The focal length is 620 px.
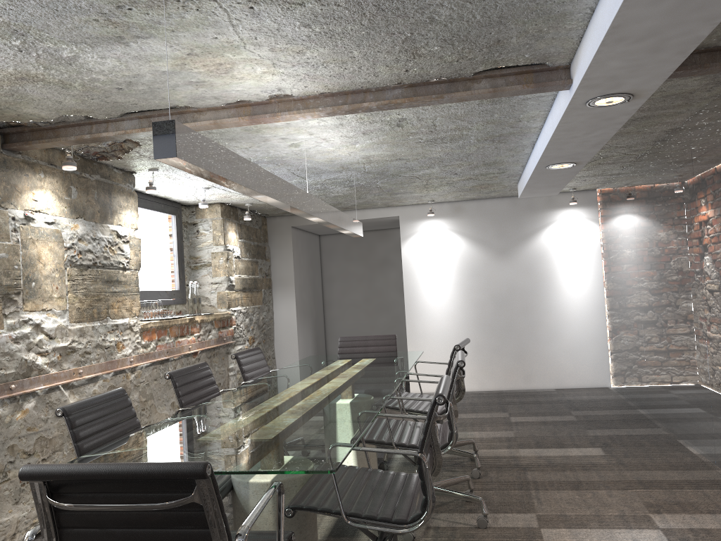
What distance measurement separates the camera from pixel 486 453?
442cm

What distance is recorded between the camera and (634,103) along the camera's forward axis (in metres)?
2.98

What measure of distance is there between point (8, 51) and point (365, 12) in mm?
1310

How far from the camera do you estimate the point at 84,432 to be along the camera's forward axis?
238 cm

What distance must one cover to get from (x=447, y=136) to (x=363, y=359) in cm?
166

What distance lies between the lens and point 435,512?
332cm

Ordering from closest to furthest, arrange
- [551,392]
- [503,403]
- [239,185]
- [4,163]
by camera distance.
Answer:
1. [239,185]
2. [4,163]
3. [503,403]
4. [551,392]

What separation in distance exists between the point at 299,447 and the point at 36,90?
193cm

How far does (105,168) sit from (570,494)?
11.6 feet

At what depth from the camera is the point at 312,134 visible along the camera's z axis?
147 inches

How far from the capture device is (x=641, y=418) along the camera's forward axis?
519 cm

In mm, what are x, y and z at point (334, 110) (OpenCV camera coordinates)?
(-122, -757, 2963)

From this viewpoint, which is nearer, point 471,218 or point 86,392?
point 86,392

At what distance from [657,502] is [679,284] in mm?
1639

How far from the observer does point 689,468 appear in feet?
12.5

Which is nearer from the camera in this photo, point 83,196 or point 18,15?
point 18,15

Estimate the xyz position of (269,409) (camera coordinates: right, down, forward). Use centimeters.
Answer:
(-40, 61, 273)

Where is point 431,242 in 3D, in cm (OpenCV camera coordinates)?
(81, -32, 712)

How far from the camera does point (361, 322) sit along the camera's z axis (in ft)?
28.3

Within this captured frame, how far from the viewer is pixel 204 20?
2.12 meters

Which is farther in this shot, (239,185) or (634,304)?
(634,304)

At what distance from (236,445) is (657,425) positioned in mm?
3992

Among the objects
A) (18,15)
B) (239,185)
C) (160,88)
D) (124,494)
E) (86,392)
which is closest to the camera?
(124,494)
